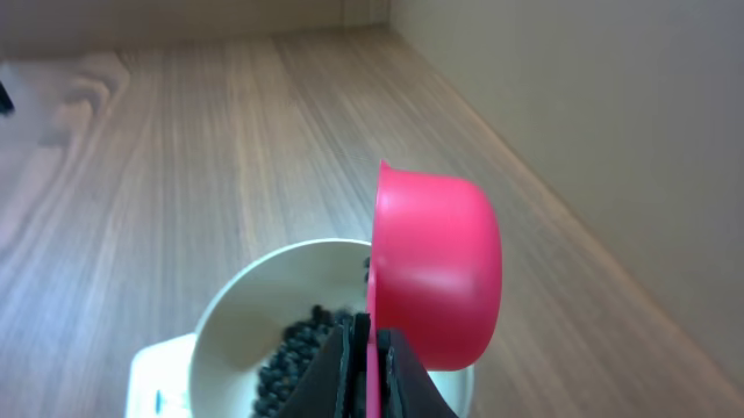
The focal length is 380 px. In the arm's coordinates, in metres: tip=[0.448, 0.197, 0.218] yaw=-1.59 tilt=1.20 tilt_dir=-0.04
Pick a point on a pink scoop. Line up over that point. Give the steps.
Pink scoop: pixel (435, 260)
Going straight down, the gripper lands at: (367, 346)
Gap right in the image ≈ 0.023 m
Gap up in the image ≈ 0.035 m
Image right, in the arm's axes = (cos(yaw), sin(yaw)) = (cos(-1.59), sin(-1.59)) = (-0.019, -1.000)
Image up, in the arm's axes = (-sin(yaw), cos(yaw)) = (1.000, -0.019)
Move = gap right · image right + gap up · image up = 0.023 · (-0.019, -1.000) + 0.035 · (1.000, -0.019) = (0.035, -0.024) m
Target = tip + move = (0.448, 0.197) + (0.035, -0.024) = (0.483, 0.173) m
Length of the move = √(0.035² + (-0.024)²) = 0.042 m
Lined up to begin with (within 0.02 m)? 0.042 ≥ 0.02, so no
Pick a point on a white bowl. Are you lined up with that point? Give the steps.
White bowl: pixel (308, 274)
Going straight down, the gripper lands at: (367, 346)
Gap right in the image ≈ -0.040 m
Gap up in the image ≈ 0.127 m
Image right, in the arm's axes = (cos(yaw), sin(yaw)) = (cos(-1.59), sin(-1.59)) = (-0.019, -1.000)
Image up, in the arm's axes = (-sin(yaw), cos(yaw)) = (1.000, -0.019)
Move = gap right · image right + gap up · image up = -0.040 · (-0.019, -1.000) + 0.127 · (1.000, -0.019) = (0.128, 0.038) m
Target = tip + move = (0.448, 0.197) + (0.128, 0.038) = (0.576, 0.235) m
Length of the move = √(0.128² + 0.038²) = 0.134 m
Lined up (within 0.02 m)? 0.134 ≥ 0.02, so no
